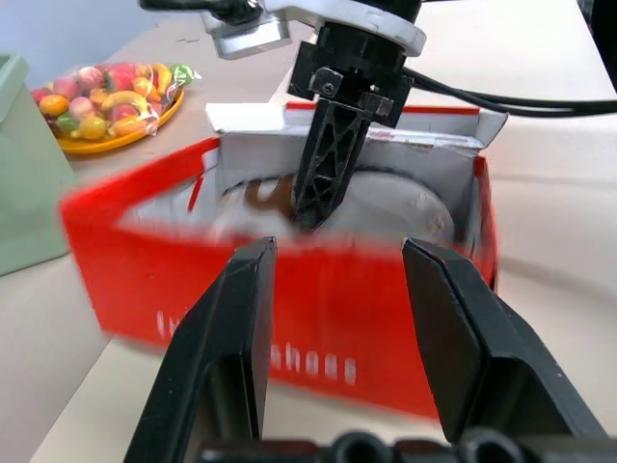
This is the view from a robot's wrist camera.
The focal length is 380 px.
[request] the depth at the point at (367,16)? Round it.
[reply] 15 cm
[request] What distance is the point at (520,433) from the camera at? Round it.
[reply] 6 cm
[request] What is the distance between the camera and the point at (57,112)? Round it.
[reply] 44 cm
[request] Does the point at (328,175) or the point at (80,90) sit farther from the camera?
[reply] the point at (80,90)
